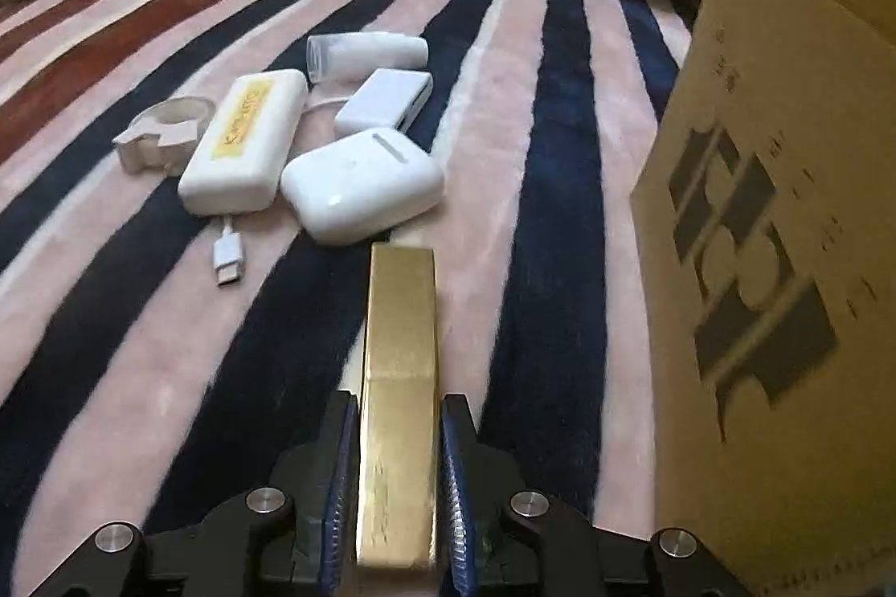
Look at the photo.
If the white charger stays put and the tape roll is nudged sideways toward it, is the tape roll nudged left or right? right
Would you need to add to the tape roll's x-coordinate to reach the centre's x? yes
